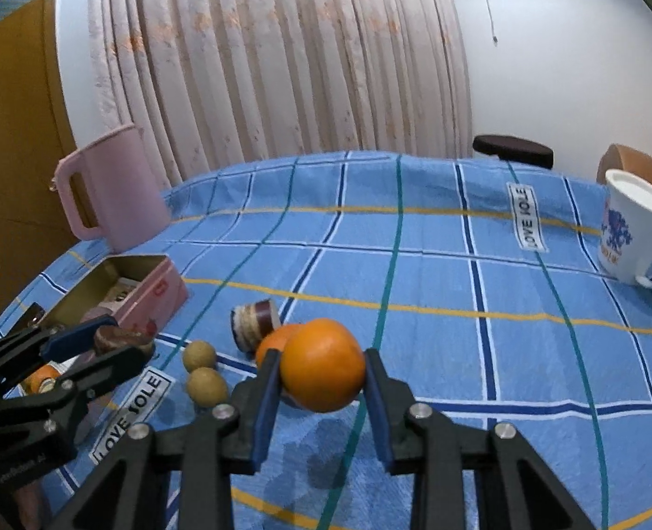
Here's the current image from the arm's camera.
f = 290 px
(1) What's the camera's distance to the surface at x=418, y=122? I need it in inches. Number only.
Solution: 68.8
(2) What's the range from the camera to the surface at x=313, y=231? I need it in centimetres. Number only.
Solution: 33.6
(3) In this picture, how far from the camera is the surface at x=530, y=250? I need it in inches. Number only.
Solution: 9.7
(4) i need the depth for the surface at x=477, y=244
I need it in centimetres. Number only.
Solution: 26.5
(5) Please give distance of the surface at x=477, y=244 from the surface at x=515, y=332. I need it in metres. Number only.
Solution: 0.122
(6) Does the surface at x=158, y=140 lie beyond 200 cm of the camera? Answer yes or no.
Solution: no
